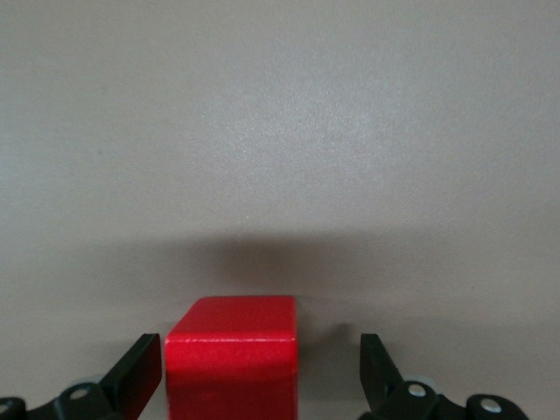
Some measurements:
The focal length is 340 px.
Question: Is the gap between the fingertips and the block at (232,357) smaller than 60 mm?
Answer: Yes

